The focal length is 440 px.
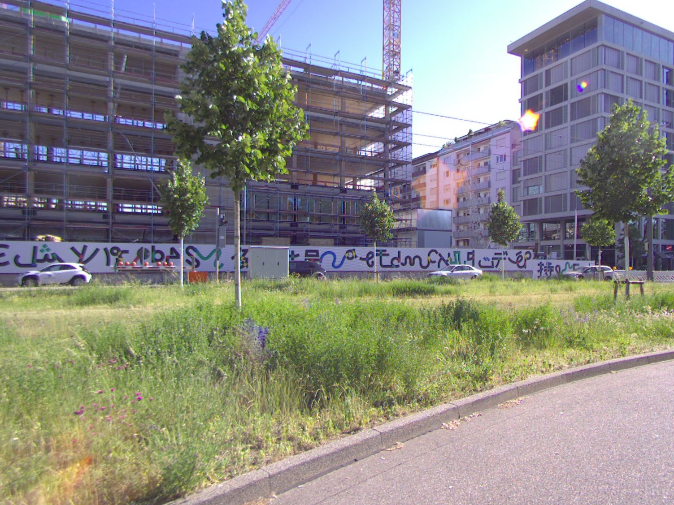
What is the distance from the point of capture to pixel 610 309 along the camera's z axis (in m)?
9.52

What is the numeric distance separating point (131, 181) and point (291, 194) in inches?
573

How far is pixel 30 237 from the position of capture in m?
35.9

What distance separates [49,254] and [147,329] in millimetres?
29484

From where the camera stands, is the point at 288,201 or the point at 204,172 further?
the point at 288,201

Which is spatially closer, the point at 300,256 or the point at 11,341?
the point at 11,341

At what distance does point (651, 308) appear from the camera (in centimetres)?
863

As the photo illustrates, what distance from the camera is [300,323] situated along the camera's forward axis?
5.55 metres

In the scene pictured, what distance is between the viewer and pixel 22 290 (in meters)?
18.0

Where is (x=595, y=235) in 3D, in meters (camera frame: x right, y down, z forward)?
(20.07, -1.27, 33.16)

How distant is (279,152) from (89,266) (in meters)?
25.6

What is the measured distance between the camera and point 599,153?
11.2 meters

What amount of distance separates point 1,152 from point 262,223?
22.3 m

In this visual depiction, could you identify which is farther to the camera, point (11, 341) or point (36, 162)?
point (36, 162)

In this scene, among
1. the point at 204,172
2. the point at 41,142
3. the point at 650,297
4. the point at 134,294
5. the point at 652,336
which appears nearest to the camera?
the point at 204,172

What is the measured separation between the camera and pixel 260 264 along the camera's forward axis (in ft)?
80.9

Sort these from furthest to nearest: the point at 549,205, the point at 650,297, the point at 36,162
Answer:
1. the point at 549,205
2. the point at 36,162
3. the point at 650,297

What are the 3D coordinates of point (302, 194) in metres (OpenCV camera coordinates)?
(-3.49, -5.68, 45.05)

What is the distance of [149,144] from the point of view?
3773cm

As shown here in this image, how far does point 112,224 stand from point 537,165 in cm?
5810

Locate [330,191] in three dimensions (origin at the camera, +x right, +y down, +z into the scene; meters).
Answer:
(-0.66, -5.94, 44.80)

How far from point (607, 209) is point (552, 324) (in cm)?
515

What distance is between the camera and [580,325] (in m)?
7.42
